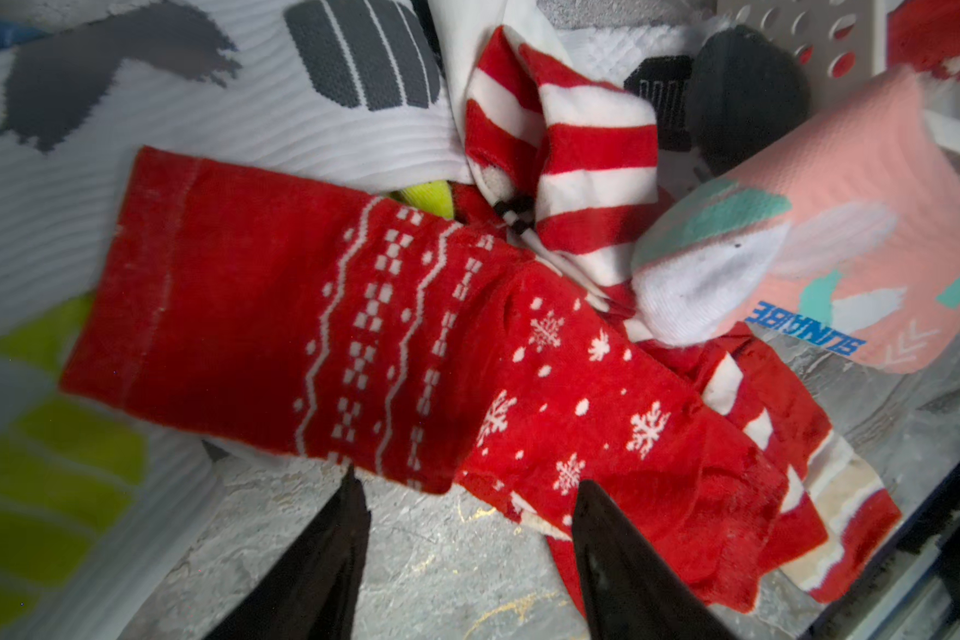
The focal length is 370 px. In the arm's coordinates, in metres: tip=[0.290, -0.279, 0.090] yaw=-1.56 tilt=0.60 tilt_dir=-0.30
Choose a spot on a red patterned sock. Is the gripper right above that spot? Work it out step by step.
Red patterned sock: at (297, 326)
Spot straight below the gripper: (460, 475)
Gap right in the picture ≈ -0.050 m
Gap up in the picture ≈ 0.044 m
Picture right, in the arm's axes = (cos(yaw), sin(yaw)) = (cos(-1.56), sin(-1.56)) = (0.011, -1.000)
Picture up, in the arm's axes = (-sin(yaw), cos(yaw)) = (1.000, 0.011)
Move = gap right × picture right + gap up × picture up = -0.050 × (0.011, -1.000) + 0.044 × (1.000, 0.011) = (0.043, 0.050) m
Goal = tip + move = (0.290, -0.279) + (0.043, 0.050) = (0.333, -0.229) m
Length of the move = √(0.043² + 0.050²) = 0.066 m
Lined up (within 0.02 m)? 0.066 ≥ 0.02, so no
